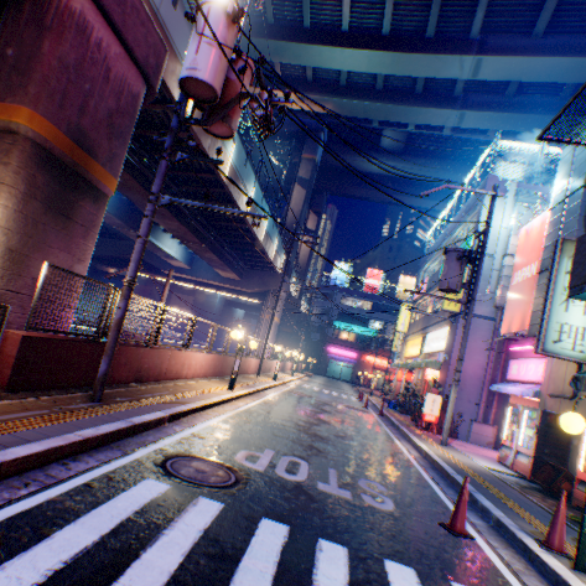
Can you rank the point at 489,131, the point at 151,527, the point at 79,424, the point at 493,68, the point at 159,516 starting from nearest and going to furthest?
the point at 151,527 → the point at 159,516 → the point at 79,424 → the point at 493,68 → the point at 489,131

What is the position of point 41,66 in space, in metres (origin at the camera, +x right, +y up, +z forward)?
(-4.91, 4.39, 7.61)

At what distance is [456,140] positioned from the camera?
40.7 m

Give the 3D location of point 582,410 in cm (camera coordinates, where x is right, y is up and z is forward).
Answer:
(808, -334, 1154)

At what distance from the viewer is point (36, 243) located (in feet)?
26.7

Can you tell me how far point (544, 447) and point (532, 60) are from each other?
24905mm

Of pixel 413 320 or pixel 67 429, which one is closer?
pixel 67 429

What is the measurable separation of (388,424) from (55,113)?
17.2 m

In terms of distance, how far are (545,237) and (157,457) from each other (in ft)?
51.8

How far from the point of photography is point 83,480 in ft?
14.2

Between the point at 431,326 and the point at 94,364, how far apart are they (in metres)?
20.8

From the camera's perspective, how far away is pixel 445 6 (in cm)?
2591

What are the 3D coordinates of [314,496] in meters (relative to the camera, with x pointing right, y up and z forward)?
(0.31, -3.11, 5.93)

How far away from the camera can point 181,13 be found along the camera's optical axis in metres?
13.0

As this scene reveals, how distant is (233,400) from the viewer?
13122 millimetres

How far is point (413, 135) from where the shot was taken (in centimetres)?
4134

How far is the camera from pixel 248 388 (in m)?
16.4

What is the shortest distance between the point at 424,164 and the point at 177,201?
41.3 meters

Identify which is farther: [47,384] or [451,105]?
[451,105]

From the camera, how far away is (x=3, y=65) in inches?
302

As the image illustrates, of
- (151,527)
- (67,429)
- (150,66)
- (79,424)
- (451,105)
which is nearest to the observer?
(151,527)

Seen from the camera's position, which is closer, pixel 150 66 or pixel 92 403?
pixel 92 403

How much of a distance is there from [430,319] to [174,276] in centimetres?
2678
